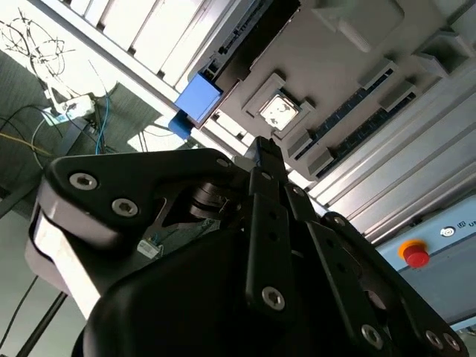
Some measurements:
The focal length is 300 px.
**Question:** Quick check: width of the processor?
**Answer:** About 3.5 cm.

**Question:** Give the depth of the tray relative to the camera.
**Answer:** About 31.6 cm.

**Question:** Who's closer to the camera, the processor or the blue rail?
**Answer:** The blue rail.

